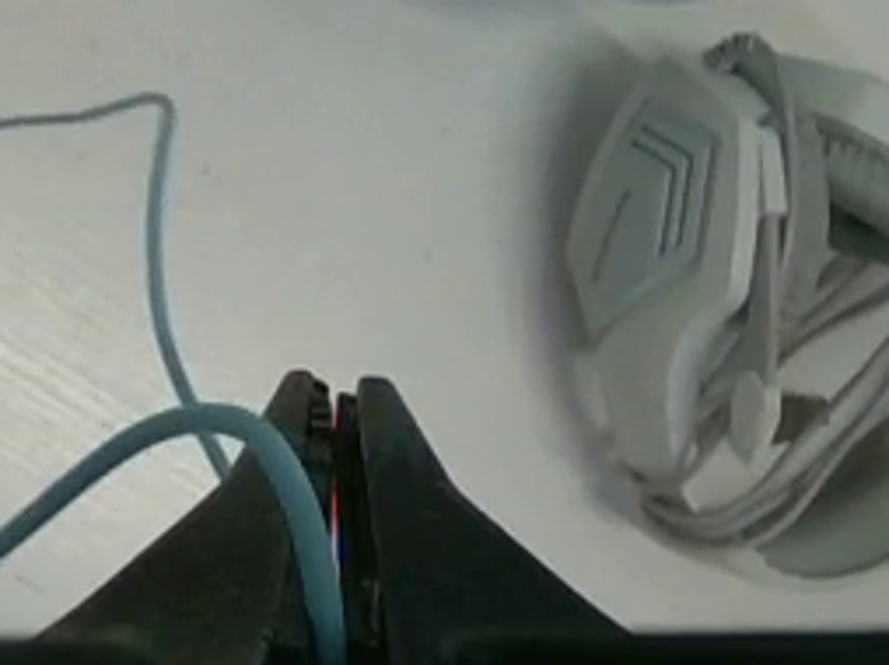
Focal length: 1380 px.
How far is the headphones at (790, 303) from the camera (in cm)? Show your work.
Actual span ≈ 17.4 cm
Endpoints: (711, 543), (867, 75)
Span in pixels = √((867 − 711)² + (543 − 75)²) = 493 px
Depth = focal length × actual span / span in pixels = 1380 × 17.4 / 493 = 48.7 cm
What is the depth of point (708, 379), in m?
0.466
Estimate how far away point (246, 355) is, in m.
0.475
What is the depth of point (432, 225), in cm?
50.7
